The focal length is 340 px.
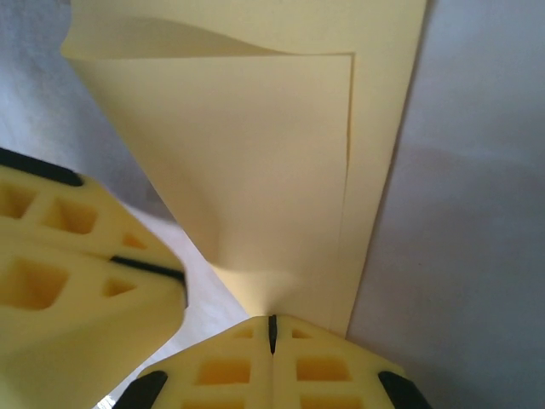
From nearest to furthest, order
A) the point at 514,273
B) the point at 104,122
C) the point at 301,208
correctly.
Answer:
1. the point at 514,273
2. the point at 301,208
3. the point at 104,122

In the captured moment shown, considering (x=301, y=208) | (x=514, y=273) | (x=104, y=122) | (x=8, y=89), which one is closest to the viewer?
(x=514, y=273)

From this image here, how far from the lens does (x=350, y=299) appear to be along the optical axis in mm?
76

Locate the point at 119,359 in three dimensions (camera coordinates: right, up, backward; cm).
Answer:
(-3.2, -3.1, -6.9)

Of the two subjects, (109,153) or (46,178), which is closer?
(46,178)

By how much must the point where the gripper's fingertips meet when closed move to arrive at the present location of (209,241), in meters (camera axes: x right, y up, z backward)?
(-0.019, 0.026, -0.005)

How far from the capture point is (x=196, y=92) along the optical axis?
82 millimetres

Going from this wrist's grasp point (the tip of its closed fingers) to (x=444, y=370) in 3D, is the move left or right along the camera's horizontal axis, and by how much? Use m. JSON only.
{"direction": "right", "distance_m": 0.034}

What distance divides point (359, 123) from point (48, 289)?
0.070 metres

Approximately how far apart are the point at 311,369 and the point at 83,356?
0.045 metres

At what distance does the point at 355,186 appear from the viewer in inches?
2.61

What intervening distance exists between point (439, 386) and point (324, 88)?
6.5 centimetres

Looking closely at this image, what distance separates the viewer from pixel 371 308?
0.240 feet

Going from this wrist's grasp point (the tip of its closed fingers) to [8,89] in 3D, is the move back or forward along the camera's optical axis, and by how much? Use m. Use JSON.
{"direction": "forward", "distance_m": 0.069}

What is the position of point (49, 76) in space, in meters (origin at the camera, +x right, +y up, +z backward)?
(-0.089, 0.053, -0.133)

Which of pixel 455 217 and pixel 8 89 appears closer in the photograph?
pixel 455 217

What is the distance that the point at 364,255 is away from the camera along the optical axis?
0.070 metres

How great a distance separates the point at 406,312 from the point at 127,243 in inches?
2.52

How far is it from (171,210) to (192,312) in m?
0.040

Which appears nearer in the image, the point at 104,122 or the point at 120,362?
the point at 120,362

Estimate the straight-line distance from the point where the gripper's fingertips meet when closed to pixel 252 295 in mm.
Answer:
13

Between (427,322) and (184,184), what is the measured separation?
70mm

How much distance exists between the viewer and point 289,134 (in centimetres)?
7.0

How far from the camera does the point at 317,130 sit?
6.7 cm

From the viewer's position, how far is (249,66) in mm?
70

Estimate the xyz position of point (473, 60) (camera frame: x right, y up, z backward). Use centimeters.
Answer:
(3.0, 2.2, -4.9)

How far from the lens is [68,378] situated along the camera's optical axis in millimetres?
60
